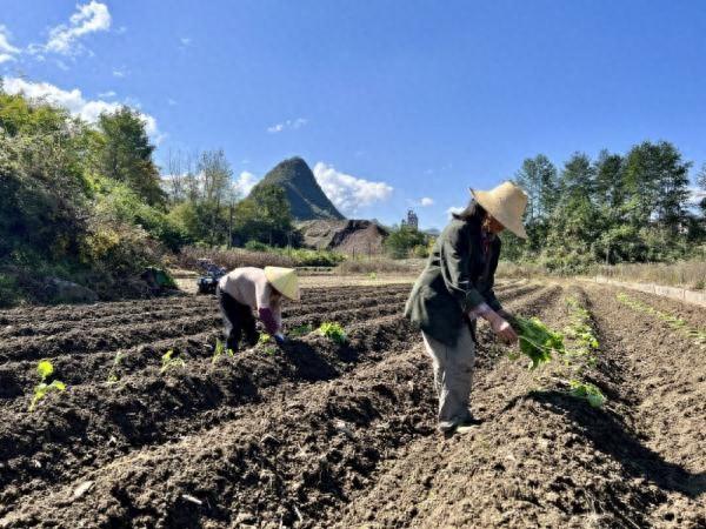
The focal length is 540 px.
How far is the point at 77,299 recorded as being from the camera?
13.3 metres

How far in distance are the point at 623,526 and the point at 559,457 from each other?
679 millimetres

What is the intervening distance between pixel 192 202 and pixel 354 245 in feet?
98.1

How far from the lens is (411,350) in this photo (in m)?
7.37

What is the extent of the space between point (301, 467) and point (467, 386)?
136cm

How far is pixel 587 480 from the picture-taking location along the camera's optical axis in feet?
10.0

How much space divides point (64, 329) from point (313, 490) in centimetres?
675

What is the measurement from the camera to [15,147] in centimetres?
1503

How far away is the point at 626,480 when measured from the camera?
3.27 meters

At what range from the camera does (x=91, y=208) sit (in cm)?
1603

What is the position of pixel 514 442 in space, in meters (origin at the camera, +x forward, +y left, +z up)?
(3.56, -1.07, -1.18)

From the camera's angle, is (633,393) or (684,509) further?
(633,393)

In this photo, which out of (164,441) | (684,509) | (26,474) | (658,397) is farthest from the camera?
(658,397)

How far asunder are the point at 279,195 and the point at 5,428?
5064 centimetres

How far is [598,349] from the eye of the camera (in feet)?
25.2

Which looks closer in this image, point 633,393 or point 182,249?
point 633,393

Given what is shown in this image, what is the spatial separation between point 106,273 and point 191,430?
1177 cm

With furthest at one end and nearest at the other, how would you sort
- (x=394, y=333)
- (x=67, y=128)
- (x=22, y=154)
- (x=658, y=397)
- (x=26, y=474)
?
(x=67, y=128) > (x=22, y=154) > (x=394, y=333) > (x=658, y=397) > (x=26, y=474)

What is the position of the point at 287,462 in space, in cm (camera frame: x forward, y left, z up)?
(371, 45, -137)

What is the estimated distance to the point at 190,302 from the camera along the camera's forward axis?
12578mm

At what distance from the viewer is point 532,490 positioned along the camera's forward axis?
2918mm

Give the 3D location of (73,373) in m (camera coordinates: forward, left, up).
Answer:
(5.77, 3.01, -1.17)

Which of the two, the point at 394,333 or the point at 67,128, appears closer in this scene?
the point at 394,333
